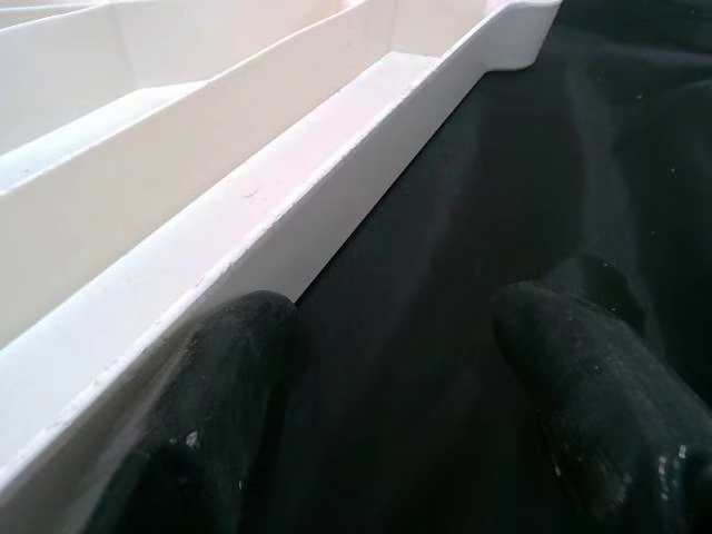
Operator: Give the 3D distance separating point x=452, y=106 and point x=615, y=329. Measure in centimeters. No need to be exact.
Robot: around 15 centimeters
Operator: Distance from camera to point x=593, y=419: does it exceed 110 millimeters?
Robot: nope
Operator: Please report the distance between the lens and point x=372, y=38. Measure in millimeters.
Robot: around 244 millimeters
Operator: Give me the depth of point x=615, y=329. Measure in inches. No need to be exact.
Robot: around 3 inches
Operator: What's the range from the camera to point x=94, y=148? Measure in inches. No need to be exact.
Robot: around 5 inches
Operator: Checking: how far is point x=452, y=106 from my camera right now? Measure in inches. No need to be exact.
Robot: around 8 inches
